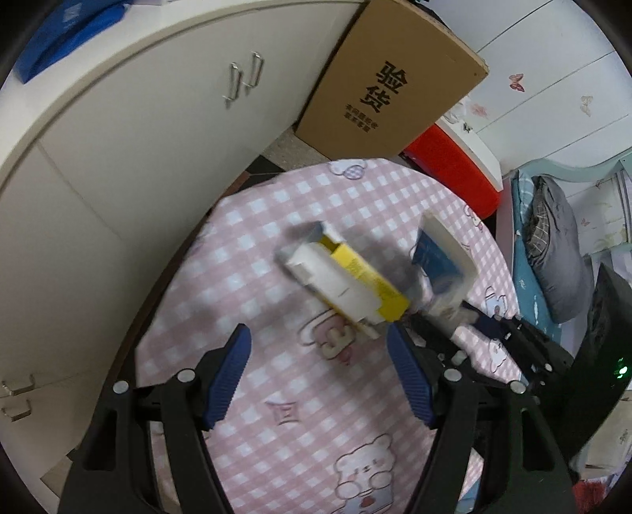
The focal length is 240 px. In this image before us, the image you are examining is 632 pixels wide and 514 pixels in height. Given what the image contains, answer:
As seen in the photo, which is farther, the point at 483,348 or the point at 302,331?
the point at 483,348

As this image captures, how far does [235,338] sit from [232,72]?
483 millimetres

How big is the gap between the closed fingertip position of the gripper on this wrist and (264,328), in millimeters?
69

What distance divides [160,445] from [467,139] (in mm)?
1607

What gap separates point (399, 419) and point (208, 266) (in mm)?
237

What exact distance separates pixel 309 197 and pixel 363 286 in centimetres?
10.1

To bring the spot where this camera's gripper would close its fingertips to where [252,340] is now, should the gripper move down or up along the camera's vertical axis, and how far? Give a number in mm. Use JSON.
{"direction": "down", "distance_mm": 24}

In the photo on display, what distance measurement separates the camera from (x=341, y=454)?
178 mm

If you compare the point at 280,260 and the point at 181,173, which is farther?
the point at 181,173

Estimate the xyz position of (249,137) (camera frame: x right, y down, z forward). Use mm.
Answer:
(-224, -412, 693)

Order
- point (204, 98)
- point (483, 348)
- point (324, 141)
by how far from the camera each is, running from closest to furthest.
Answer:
point (483, 348)
point (204, 98)
point (324, 141)

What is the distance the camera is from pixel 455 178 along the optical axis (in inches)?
47.67

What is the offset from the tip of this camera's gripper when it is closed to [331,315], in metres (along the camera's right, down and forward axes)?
(0.012, 0.009, 0.076)

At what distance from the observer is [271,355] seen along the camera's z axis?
0.180m

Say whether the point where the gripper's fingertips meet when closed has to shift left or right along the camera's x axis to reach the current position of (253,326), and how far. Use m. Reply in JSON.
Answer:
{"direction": "left", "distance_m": 0.050}

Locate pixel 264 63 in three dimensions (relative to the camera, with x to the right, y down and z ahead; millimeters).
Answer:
(-121, -455, 402)

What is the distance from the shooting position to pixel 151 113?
0.791 ft

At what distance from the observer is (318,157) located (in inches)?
43.76

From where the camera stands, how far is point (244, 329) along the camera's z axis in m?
0.111

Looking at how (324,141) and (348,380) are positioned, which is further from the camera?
(324,141)

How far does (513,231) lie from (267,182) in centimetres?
141.5

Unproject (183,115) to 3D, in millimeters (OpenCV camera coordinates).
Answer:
(-236, -261, 317)

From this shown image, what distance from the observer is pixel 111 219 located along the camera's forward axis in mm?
305

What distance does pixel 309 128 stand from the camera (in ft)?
3.330

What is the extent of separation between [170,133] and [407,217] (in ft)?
1.339

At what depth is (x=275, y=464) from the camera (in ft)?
0.510

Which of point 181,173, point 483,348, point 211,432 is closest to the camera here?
point 211,432
